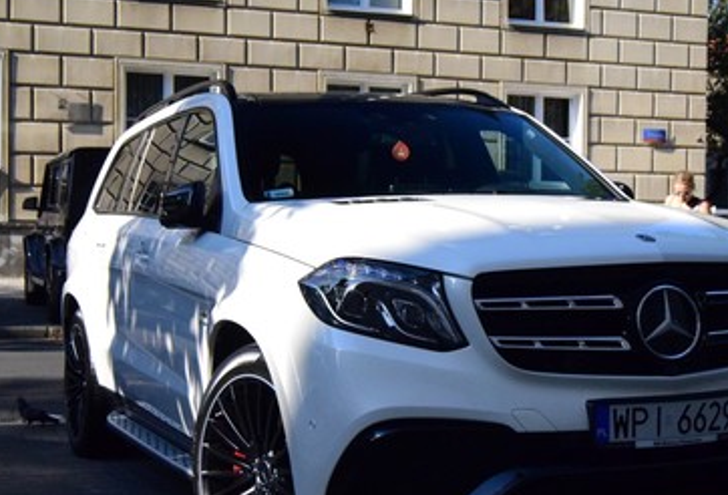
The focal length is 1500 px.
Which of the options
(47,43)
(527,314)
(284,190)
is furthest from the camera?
(47,43)

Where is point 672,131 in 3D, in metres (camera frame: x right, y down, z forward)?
(6.03, -2.26, 29.09)

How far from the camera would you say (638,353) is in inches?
191

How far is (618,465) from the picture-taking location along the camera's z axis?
473cm

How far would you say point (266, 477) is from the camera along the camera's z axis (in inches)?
202

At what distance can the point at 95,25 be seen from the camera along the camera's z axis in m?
24.6

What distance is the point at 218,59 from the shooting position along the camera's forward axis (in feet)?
83.4

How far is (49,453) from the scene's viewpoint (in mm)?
8419

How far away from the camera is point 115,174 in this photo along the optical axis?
324 inches

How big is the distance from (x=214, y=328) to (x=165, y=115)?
208 centimetres

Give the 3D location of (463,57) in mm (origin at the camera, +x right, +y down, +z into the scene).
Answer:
(1812, -3456, 27258)

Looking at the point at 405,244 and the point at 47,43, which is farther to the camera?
the point at 47,43

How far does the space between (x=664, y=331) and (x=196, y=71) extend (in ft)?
69.3

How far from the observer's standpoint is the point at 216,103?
6621mm

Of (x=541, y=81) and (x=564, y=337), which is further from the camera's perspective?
(x=541, y=81)

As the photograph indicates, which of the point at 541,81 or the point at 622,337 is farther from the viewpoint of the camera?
the point at 541,81

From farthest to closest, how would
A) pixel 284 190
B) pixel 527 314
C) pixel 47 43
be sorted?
pixel 47 43, pixel 284 190, pixel 527 314

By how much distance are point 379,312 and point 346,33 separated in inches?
865

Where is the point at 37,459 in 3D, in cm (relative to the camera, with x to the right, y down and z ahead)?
(-177, 115, 819)

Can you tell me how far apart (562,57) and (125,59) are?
325 inches

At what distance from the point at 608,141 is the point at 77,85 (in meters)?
10.1

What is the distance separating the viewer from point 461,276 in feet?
15.5

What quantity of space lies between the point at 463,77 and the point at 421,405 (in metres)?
22.9
